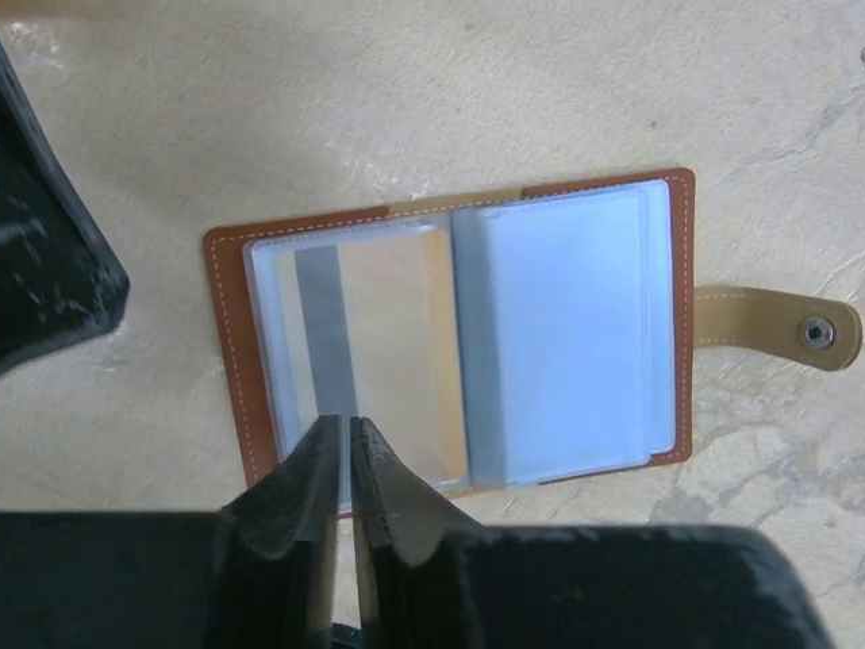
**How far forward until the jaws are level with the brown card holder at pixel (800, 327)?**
About 4.1 cm

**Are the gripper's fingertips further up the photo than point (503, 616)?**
Yes

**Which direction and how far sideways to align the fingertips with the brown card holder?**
Right 14.1 cm

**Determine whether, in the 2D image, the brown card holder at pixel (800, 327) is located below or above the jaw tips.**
Above

